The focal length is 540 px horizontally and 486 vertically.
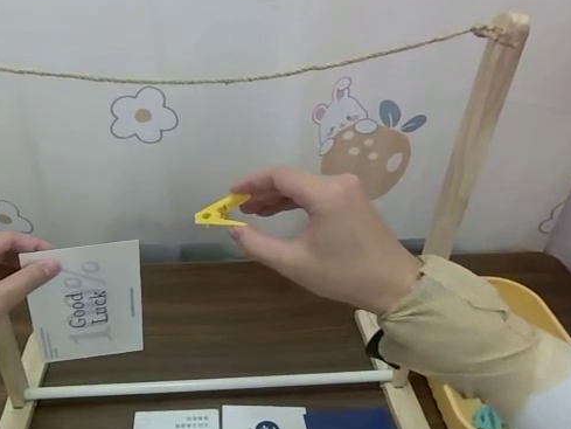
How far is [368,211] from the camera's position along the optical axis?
0.36m

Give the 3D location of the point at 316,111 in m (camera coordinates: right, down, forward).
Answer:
(0.037, -0.142, 0.682)

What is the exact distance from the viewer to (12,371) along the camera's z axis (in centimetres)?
54.3

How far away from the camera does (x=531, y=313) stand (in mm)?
678

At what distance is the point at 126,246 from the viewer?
435 millimetres

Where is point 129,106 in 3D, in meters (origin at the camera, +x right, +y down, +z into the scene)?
(-0.199, -0.154, 0.675)

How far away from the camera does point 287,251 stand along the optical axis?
35.9 cm

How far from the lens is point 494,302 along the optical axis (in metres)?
0.34

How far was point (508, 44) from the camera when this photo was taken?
37.6 centimetres

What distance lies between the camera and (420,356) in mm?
350

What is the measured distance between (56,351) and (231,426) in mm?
224

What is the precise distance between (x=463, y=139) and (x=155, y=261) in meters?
0.56

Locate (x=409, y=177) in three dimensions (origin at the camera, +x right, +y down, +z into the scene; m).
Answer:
(0.174, -0.058, 0.798)

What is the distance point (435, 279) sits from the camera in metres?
0.34
